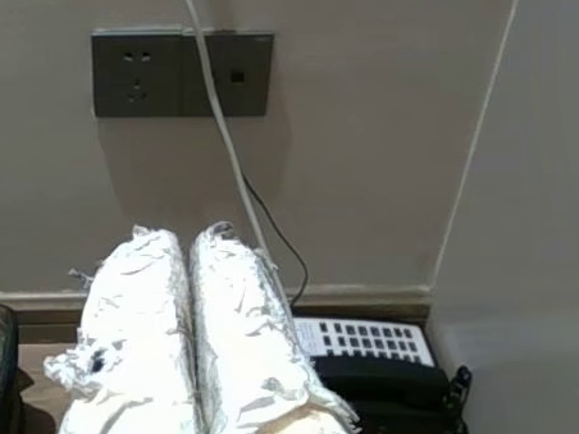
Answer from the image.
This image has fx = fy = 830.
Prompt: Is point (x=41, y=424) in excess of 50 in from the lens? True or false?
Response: False

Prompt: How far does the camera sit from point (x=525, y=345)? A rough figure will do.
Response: Around 32 in

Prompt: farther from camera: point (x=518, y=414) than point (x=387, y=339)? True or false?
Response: False

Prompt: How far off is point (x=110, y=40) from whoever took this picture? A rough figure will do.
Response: Around 31 in

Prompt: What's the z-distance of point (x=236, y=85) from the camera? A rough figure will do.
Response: Around 33 in

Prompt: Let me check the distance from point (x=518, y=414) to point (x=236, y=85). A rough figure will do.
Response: Around 16 in

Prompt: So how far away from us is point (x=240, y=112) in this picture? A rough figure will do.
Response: Around 34 in

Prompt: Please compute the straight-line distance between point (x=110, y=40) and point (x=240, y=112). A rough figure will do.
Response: Around 6 in

